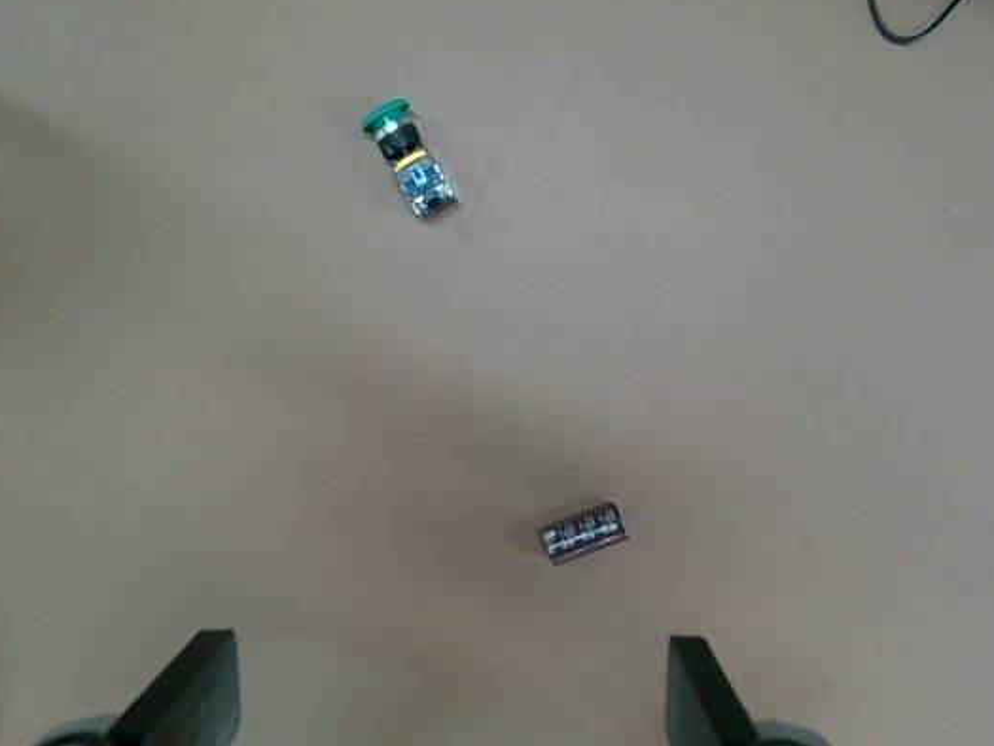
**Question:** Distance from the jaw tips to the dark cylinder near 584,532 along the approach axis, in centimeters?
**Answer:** 38.3 centimeters

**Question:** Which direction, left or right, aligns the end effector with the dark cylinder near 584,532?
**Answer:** Right

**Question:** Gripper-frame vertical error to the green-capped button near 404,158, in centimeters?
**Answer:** Up by 17.8 centimeters

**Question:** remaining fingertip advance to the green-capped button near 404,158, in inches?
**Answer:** 14.6 inches

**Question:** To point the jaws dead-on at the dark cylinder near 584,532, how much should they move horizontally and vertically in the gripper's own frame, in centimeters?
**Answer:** Right by 7.2 centimeters, then down by 9.6 centimeters

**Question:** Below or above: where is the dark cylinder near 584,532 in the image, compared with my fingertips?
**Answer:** Above

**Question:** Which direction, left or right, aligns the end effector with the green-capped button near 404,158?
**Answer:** Left

